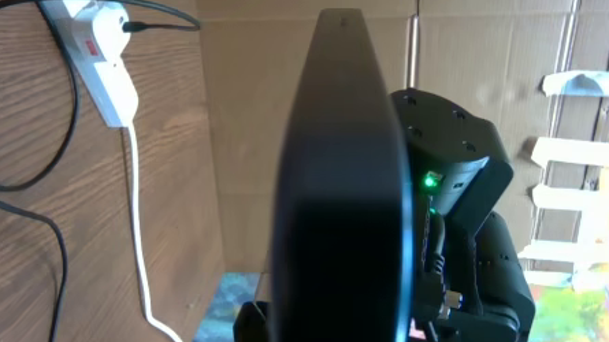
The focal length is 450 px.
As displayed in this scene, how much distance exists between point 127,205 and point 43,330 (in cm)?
20.7

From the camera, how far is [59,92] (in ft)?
1.531

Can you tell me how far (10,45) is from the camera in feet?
1.313

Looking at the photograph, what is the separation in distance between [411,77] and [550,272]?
1.903 feet

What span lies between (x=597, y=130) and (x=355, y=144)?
3.438 ft

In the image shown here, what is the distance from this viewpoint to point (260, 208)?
1.039 metres

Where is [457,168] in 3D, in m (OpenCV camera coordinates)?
(0.069, -0.001, 0.200)

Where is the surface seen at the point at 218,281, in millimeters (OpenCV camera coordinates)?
(-200, 257, 1026)

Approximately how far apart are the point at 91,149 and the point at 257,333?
1.353ft

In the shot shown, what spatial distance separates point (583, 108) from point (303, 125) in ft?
3.348

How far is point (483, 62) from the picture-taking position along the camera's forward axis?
0.888 meters

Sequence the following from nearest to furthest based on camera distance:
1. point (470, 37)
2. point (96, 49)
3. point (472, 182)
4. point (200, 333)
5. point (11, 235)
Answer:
point (472, 182) → point (11, 235) → point (96, 49) → point (470, 37) → point (200, 333)

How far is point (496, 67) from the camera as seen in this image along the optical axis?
2.919 feet

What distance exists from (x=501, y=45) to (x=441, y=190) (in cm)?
78.6

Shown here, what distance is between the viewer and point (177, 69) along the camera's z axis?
79.3cm

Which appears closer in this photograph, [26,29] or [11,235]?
[11,235]

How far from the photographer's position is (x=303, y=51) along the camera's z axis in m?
0.914

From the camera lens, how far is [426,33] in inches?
34.65

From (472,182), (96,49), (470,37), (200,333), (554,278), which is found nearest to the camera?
(472,182)

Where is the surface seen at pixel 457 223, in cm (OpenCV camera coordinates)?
(8.0, 2.8, 22.9)

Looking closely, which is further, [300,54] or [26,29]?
[300,54]

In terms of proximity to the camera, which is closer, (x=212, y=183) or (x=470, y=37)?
(x=470, y=37)

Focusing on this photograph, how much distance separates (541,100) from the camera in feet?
2.958
